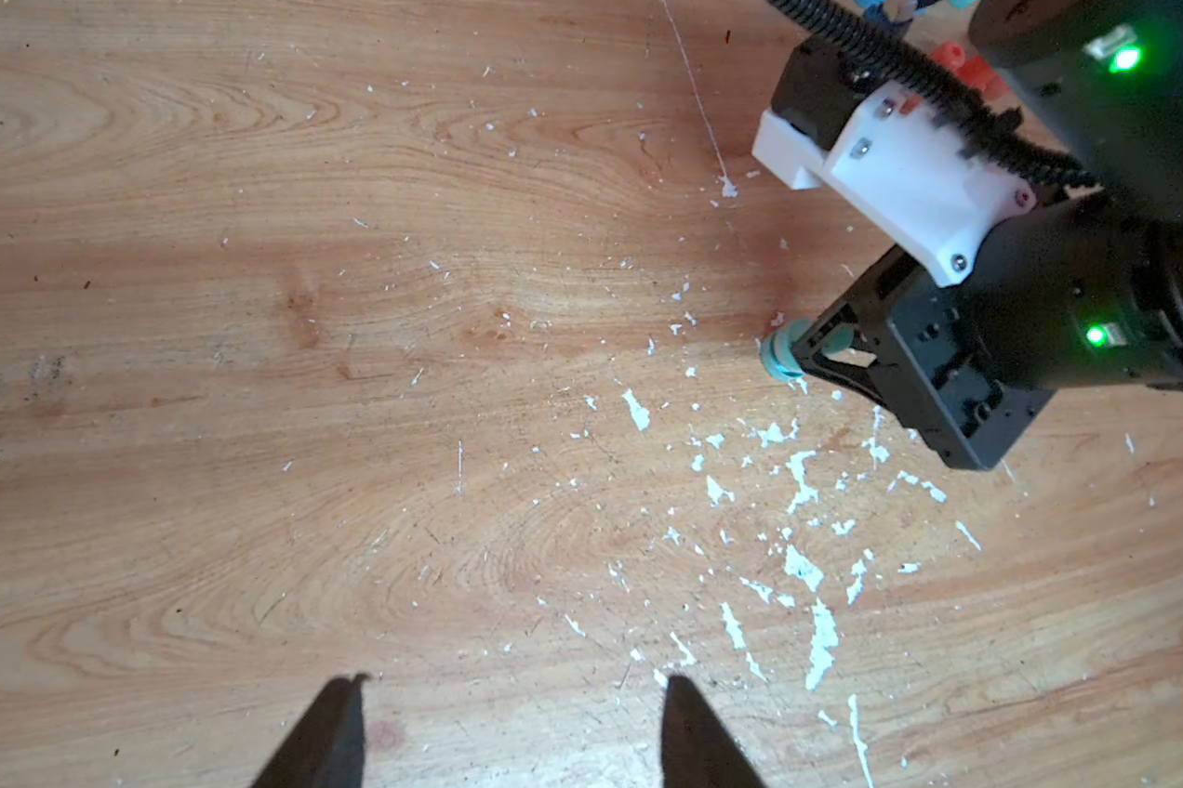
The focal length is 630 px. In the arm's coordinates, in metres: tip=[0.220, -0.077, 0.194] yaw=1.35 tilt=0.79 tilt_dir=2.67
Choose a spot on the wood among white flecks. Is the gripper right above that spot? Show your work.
Wood among white flecks: pixel (801, 569)
Spot straight below the gripper: (399, 611)
Gap right in the image ~ 0.197 m
Gap up in the image ~ 0.016 m
Image right, in the arm's axes = (cos(yaw), sin(yaw)) = (cos(1.35), sin(1.35)) = (0.219, 0.976)
Image up, in the arm's axes = (-sin(yaw), cos(yaw)) = (-0.976, 0.219)
Move = gap right * image right + gap up * image up = 0.197 * (0.219, 0.976) + 0.016 * (-0.976, 0.219) = (0.028, 0.196) m
Goal = tip + move = (0.220, -0.077) + (0.028, 0.196) = (0.248, 0.119) m
Length of the move = sqrt(0.028**2 + 0.196**2) = 0.198 m
Lined up (within 0.02 m)? 0.198 >= 0.02, so no
